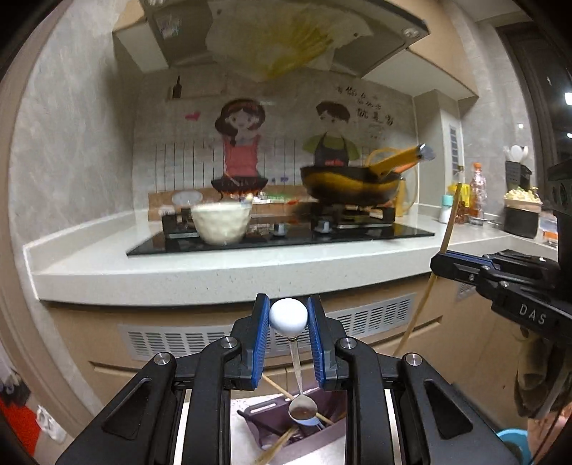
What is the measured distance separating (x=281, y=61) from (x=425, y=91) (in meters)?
0.817

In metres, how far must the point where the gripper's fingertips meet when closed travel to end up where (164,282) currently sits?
0.215

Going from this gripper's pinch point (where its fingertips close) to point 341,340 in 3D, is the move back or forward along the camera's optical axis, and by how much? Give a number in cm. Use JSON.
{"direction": "back", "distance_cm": 5.1}

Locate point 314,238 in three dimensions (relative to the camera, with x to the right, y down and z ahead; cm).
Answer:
(5.3, -0.6, 42.2)

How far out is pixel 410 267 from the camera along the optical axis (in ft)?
1.187

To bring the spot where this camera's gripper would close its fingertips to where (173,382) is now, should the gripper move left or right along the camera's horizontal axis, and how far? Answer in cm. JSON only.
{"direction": "left", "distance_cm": 4.0}

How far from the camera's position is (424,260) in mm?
368

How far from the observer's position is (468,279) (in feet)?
0.387

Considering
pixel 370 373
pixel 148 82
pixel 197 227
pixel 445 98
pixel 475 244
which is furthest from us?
pixel 445 98

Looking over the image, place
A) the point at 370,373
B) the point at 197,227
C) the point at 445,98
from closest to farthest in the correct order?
the point at 370,373 → the point at 197,227 → the point at 445,98

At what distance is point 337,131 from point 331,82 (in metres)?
0.256

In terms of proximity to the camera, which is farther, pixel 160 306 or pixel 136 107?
pixel 136 107

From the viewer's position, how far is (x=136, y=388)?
1.92 inches

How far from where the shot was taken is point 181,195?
786 millimetres

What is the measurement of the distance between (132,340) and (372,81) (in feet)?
4.368

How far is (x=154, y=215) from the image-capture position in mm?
767

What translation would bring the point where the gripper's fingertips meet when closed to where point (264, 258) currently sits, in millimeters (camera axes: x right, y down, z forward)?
(-33, -10, 187)

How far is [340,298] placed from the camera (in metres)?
0.366

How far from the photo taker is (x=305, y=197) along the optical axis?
2.984 ft

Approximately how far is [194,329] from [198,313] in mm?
33

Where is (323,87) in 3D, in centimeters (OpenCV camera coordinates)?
(16.3, -69.6, 80.4)

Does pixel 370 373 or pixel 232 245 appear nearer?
pixel 370 373

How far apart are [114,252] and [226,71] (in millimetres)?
822

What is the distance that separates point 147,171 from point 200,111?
1.062ft

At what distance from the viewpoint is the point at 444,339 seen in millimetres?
510

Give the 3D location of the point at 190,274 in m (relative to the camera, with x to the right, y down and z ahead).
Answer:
(-0.128, 0.043, 0.272)

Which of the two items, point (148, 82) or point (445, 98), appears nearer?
point (148, 82)
